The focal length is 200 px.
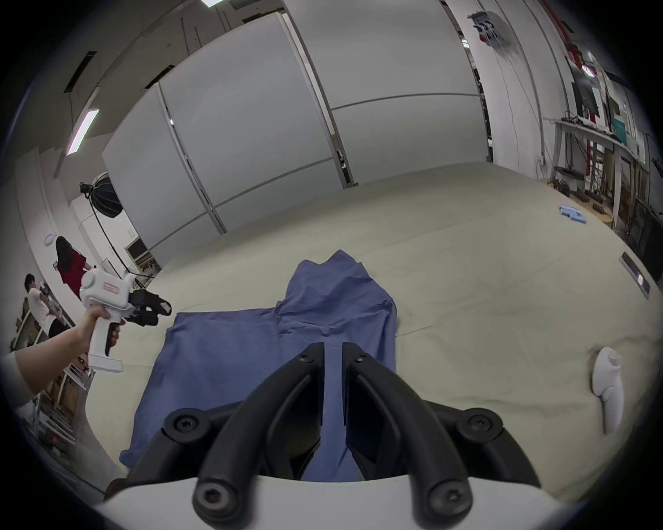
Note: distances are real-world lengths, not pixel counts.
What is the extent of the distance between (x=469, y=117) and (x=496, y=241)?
1.37 metres

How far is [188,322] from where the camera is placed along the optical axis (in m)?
0.41

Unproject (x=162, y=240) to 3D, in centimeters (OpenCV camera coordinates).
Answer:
(-154.1, -23.0, 134.4)

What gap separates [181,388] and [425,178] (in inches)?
39.35

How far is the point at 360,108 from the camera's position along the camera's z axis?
3.065 ft

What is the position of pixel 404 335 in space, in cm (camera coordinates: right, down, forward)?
(9.9, 9.4, 24.2)

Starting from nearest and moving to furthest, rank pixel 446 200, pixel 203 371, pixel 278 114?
pixel 203 371, pixel 446 200, pixel 278 114

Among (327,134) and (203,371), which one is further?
(327,134)

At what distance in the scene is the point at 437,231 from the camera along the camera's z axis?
39.6cm

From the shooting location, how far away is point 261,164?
1122mm

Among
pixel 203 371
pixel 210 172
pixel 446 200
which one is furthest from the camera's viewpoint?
pixel 210 172

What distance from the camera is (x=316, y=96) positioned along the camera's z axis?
2.951 ft

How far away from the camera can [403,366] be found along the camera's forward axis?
20.9 cm

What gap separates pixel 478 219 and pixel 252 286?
572mm

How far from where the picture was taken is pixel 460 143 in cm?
104.4

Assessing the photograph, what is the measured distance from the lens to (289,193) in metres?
1.25

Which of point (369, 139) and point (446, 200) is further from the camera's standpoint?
point (369, 139)

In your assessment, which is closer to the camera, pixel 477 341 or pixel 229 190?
pixel 477 341

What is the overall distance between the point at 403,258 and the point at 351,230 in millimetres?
191

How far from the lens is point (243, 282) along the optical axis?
18.75 inches

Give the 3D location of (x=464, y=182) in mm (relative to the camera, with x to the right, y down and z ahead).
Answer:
(490, -308, 575)

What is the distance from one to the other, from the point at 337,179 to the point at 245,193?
63.8 centimetres

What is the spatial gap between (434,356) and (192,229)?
5.702 feet
